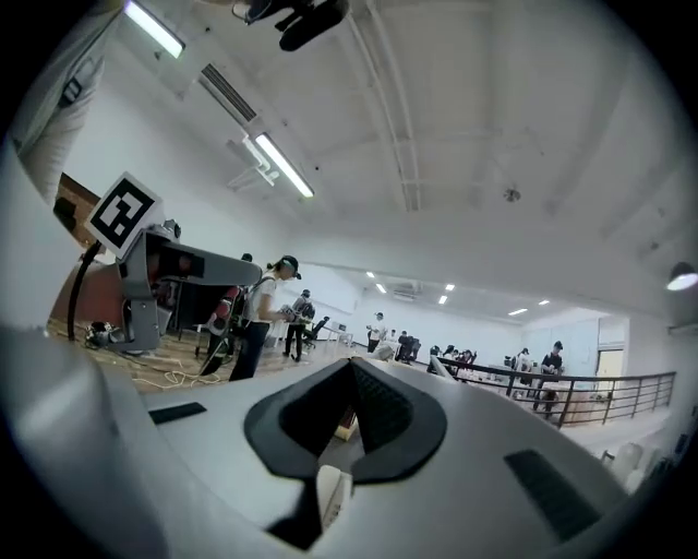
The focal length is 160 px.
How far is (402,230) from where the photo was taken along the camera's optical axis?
284.2 centimetres

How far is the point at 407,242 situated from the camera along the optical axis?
2760 millimetres

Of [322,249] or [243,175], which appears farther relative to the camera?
[322,249]

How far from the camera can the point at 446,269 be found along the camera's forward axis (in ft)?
7.876

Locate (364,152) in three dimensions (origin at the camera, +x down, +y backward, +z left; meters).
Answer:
(-1.863, -2.044, -0.199)

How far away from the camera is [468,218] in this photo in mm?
2370

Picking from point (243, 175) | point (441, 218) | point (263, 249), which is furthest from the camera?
point (263, 249)

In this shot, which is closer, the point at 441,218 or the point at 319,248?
the point at 441,218

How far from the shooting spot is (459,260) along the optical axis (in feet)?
7.661

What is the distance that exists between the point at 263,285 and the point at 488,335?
7.264 meters

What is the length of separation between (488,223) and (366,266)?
2.259m

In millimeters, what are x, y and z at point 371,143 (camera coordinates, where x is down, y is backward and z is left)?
(-1888, -1885, -280)

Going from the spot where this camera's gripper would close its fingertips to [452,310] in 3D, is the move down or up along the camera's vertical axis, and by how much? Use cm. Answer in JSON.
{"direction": "down", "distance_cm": 110.7}

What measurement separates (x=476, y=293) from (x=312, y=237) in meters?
5.631

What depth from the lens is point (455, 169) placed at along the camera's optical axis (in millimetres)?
1870

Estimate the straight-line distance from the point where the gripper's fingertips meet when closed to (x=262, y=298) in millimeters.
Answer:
1333

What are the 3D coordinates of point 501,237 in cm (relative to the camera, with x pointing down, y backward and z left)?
(-68.9, -207.8, -243.7)

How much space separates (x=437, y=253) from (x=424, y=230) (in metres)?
0.479

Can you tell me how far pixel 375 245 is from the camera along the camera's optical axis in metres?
2.995

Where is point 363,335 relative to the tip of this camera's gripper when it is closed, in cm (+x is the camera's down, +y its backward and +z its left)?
(197.5, -566.5, -46.3)

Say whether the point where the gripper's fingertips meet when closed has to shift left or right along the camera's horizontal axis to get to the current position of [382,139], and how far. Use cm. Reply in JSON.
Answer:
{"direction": "right", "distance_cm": 39.9}

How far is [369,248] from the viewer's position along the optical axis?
3.029 m

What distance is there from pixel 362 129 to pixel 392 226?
1.693 m

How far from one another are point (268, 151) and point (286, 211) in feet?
6.547

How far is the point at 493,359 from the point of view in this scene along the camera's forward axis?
15.331 ft

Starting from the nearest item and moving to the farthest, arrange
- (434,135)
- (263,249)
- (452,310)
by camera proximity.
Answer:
1. (434,135)
2. (263,249)
3. (452,310)

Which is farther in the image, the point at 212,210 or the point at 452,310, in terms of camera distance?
the point at 452,310
